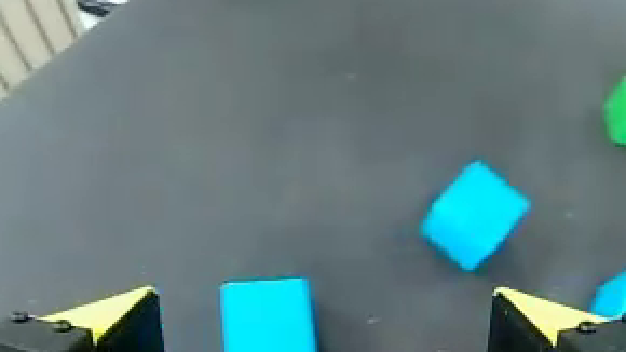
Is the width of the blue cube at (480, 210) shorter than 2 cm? no
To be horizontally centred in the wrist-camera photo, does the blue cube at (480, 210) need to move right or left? left
